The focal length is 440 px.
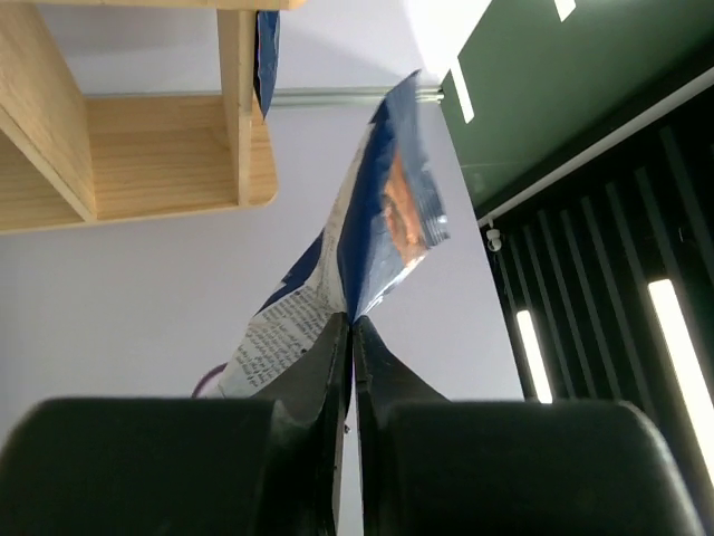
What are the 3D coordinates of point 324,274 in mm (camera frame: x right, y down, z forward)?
(-13, 1, 159)

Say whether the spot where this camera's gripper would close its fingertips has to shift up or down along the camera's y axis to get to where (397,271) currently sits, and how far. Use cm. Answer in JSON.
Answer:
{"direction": "up", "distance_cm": 1.9}

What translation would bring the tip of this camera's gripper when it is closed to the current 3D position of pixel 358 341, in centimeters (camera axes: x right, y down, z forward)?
(0.2, -0.1, -3.1)

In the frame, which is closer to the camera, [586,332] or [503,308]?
[586,332]

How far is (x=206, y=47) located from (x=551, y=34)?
3.749 feet

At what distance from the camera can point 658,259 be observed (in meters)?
1.834

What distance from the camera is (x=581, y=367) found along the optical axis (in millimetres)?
2290

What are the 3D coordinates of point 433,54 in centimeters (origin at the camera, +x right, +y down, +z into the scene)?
(15.8, -46.1, 91.5)

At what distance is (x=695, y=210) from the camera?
64.01 inches

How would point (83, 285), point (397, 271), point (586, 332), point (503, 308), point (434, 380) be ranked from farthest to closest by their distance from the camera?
point (503, 308) → point (586, 332) → point (434, 380) → point (83, 285) → point (397, 271)

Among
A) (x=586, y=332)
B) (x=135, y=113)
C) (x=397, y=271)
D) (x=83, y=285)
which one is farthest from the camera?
(x=586, y=332)

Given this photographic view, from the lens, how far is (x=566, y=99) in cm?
171.4

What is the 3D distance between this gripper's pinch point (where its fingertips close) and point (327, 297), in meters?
0.016

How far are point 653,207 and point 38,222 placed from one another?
204.3cm

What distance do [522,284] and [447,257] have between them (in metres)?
1.829

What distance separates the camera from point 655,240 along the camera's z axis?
1.828 meters

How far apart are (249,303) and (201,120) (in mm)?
328

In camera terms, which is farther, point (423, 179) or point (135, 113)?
point (135, 113)

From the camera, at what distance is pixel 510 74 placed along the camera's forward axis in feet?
4.995

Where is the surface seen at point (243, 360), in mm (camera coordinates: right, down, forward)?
(-42, 32, 158)

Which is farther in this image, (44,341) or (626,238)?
(626,238)

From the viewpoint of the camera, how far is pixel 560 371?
2431 millimetres

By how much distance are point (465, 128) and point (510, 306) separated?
1.348 metres

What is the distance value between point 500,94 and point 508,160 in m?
0.587

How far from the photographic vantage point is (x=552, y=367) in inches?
97.46

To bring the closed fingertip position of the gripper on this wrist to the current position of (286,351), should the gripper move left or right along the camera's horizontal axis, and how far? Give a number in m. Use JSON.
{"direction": "left", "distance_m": 0.024}

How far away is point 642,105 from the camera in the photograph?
164.0 cm
